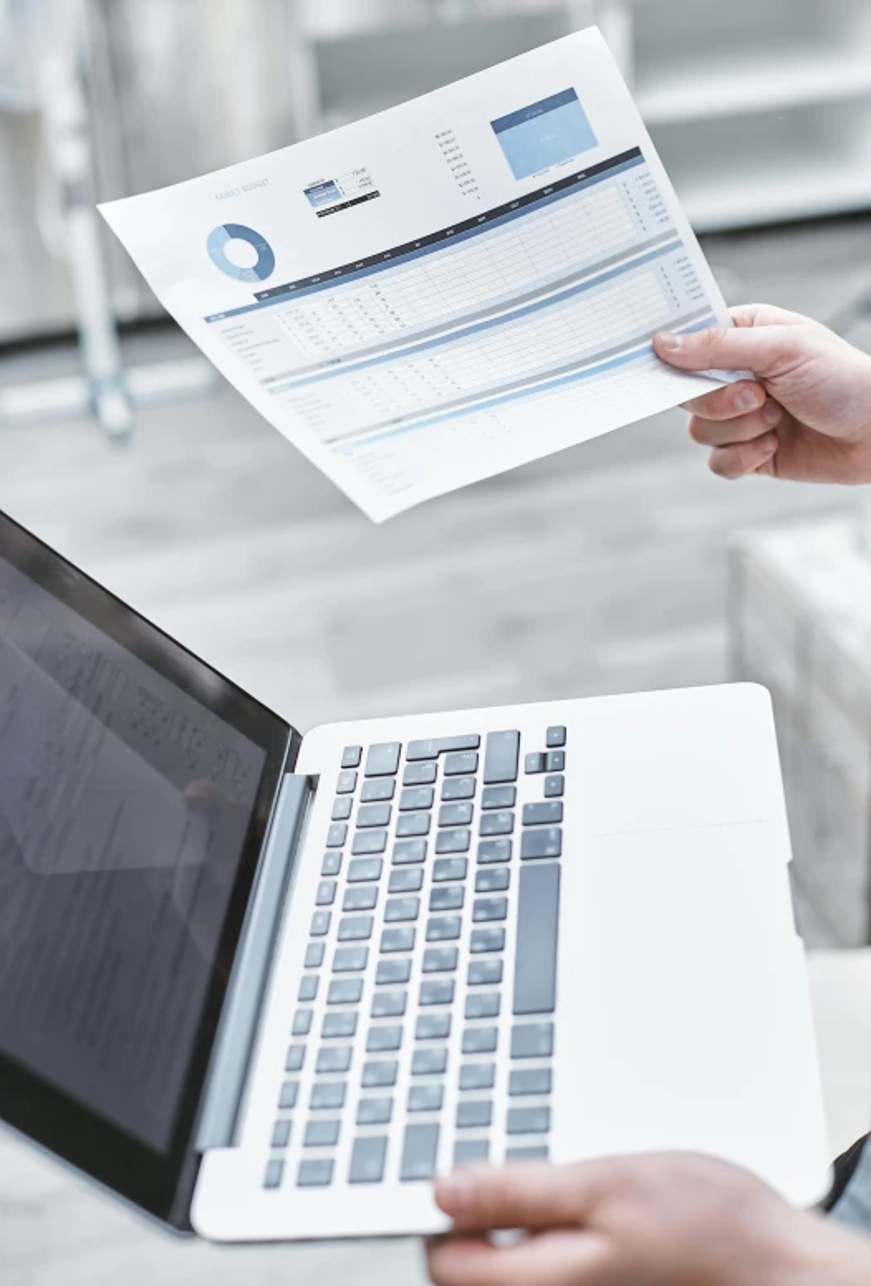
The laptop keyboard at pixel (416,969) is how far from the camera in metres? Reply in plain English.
About 1.23 m from the camera.
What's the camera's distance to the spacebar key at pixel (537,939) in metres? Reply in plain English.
Depth: 1.22 m.
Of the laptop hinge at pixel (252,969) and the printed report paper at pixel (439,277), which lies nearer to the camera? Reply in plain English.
That's the laptop hinge.
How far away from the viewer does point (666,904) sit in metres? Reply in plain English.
Estimated at 1.22 m.
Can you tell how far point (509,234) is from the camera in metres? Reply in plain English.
1.44 m or so.
